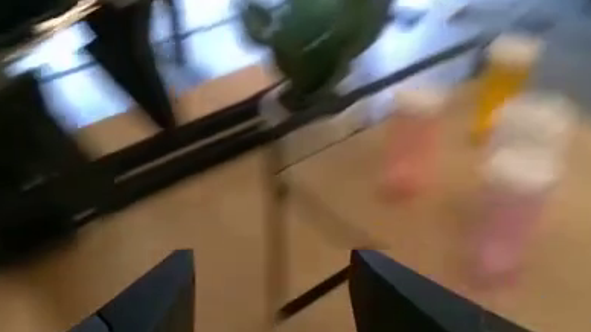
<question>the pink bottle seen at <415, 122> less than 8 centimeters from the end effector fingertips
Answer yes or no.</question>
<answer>No.</answer>
